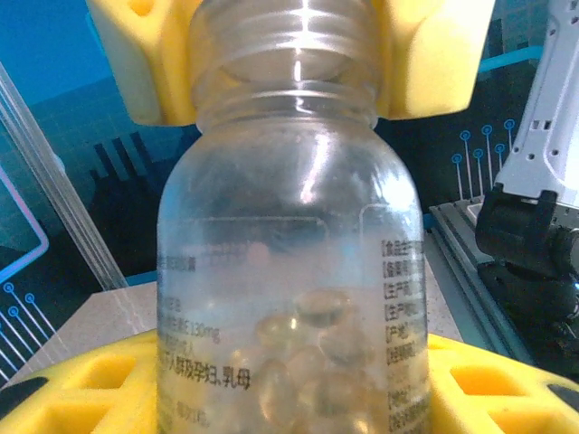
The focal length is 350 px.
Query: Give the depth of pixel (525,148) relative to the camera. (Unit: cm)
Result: roughly 32.6 centimeters
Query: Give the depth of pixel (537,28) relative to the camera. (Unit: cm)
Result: roughly 53.8 centimeters
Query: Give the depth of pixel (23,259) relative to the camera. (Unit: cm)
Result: roughly 65.4 centimeters
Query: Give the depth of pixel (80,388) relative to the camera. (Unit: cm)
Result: roughly 6.2 centimeters
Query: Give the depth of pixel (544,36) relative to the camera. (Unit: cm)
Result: roughly 54.2 centimeters
